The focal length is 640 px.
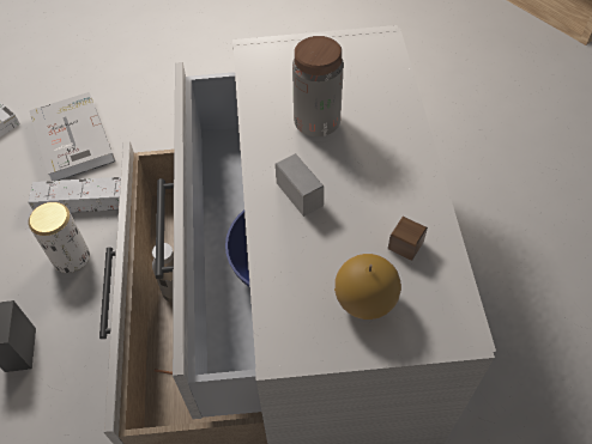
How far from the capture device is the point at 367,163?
80.8 cm

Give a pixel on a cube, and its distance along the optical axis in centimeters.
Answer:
[406, 238], 70.4 centimeters

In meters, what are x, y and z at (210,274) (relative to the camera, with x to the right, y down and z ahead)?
(-0.119, 0.073, 0.894)

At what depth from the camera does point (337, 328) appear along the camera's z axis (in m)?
0.68

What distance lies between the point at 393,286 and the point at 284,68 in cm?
40.3

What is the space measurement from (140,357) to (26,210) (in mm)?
419

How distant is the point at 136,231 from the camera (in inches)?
39.51

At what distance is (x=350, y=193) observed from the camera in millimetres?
781

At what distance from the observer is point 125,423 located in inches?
32.19

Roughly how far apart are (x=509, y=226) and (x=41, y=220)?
78.9 centimetres

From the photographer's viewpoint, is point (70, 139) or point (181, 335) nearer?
point (181, 335)

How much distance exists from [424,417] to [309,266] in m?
0.25

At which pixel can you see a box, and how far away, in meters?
(78, 194), 1.151 meters

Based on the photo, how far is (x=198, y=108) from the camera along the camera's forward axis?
3.320 feet

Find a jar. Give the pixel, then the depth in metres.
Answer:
(318, 85), 0.758 metres

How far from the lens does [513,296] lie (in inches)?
41.71

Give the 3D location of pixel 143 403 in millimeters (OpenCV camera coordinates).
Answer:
(-224, 267, 932)

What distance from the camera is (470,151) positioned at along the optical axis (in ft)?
4.08
